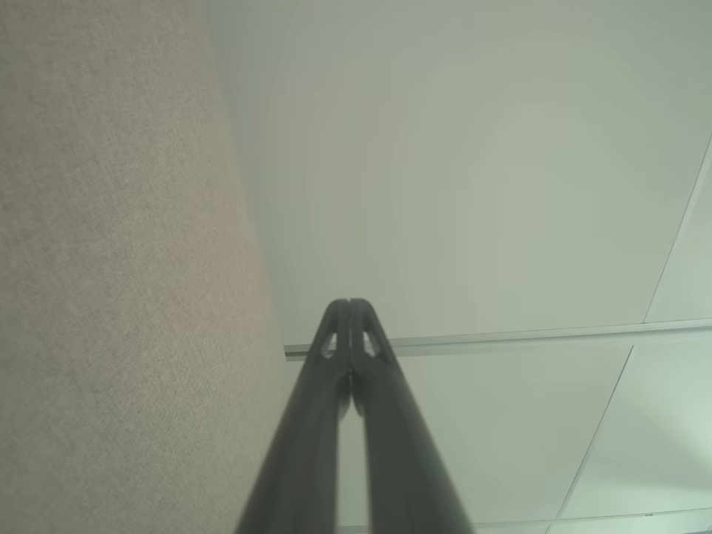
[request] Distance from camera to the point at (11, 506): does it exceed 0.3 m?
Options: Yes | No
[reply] No
